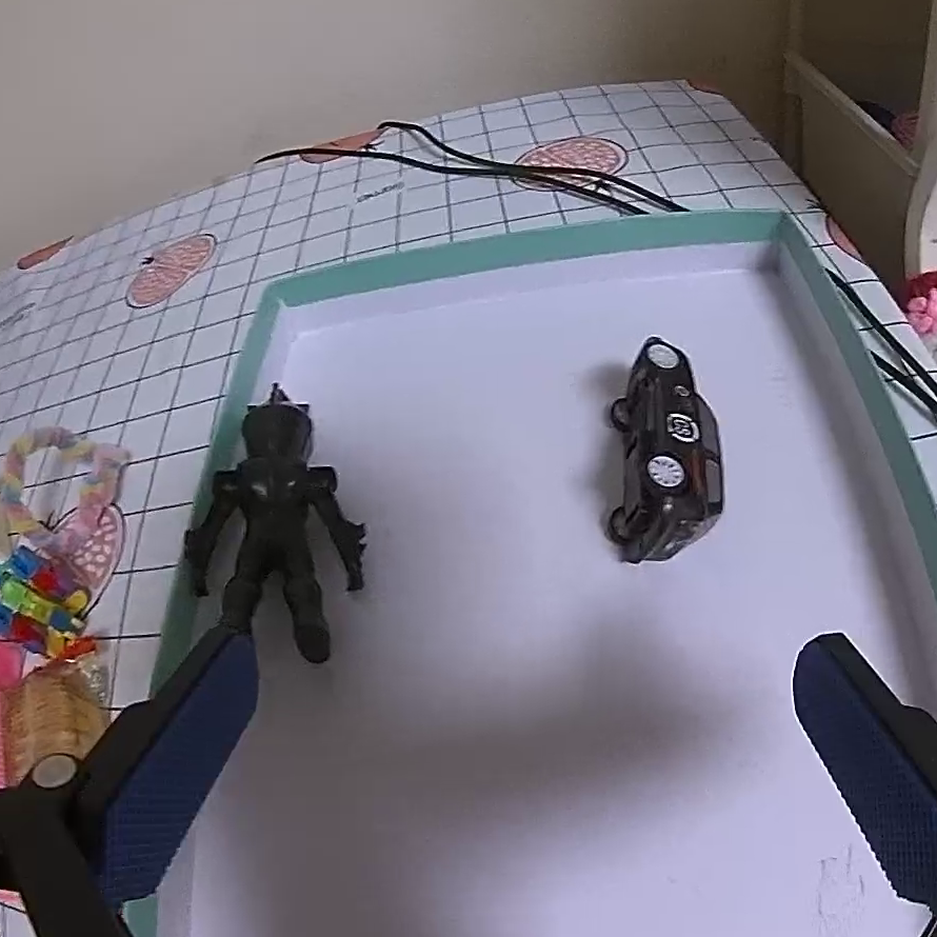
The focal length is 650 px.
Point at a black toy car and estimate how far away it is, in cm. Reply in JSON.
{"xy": [675, 479], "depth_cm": 17.1}
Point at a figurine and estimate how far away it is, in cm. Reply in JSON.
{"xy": [277, 483], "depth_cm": 20.2}
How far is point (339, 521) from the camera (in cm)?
20.1
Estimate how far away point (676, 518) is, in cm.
16.9
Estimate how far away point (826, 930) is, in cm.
11.8
